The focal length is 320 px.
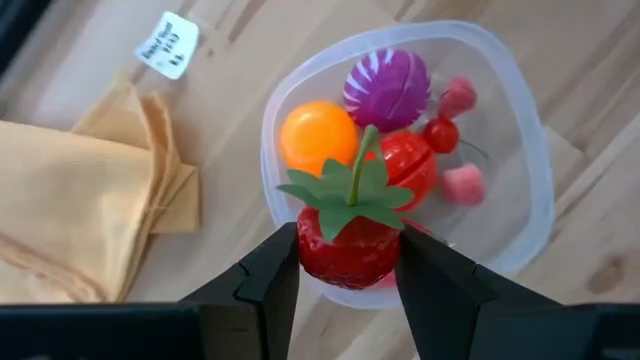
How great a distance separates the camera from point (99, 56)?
249mm

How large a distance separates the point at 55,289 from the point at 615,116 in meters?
0.430

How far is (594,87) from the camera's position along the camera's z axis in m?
0.224

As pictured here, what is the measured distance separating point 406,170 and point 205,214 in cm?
15.7

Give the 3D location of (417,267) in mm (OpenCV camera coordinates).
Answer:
(25, 22, 84)

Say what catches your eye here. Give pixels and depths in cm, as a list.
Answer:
- round tupperware (520,150): 23.1 cm

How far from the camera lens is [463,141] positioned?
234 millimetres

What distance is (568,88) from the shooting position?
22.6cm

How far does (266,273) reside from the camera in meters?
0.069

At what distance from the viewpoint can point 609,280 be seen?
23.3 cm

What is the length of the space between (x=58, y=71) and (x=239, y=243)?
0.646 feet

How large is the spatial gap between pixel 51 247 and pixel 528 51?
383mm

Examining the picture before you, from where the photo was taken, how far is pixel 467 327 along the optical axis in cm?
6.2

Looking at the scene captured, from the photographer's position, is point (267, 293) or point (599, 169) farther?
point (599, 169)

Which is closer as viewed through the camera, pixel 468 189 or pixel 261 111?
pixel 468 189

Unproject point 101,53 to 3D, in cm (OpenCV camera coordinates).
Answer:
(-17.2, -10.1, 24.9)

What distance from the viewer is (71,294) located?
245 millimetres
